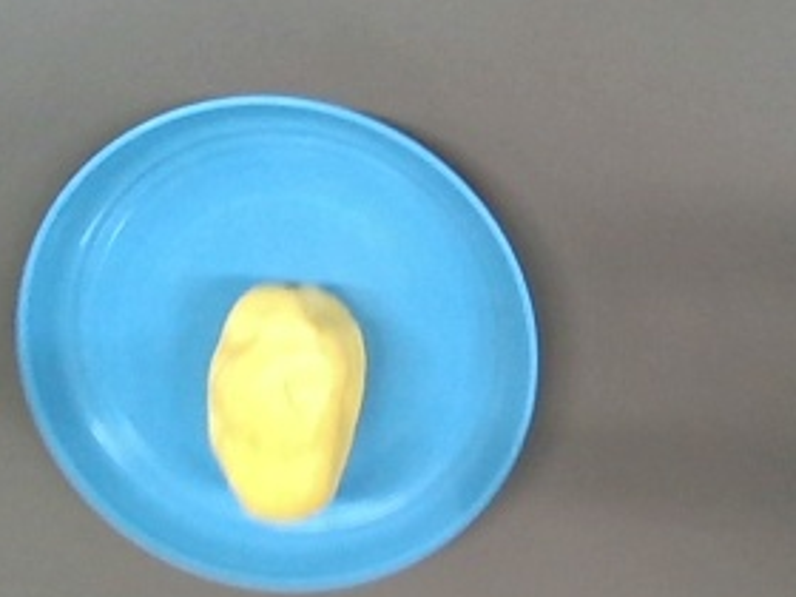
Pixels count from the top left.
How wide is the potato at (285, 399) from the gripper's point of view (cm)? Leave out the unit.
5.5

If you measured the potato at (285, 399) with a tape, what would you get along its longest side (cm)? Leave out the unit.
8.6

So how far away from us is the plate at (433, 299) in this picture (cm)? Leave out the unit.
42.3

Depth of the potato at (285, 399) from the viewer (cm)? Leave out the unit.
39.0

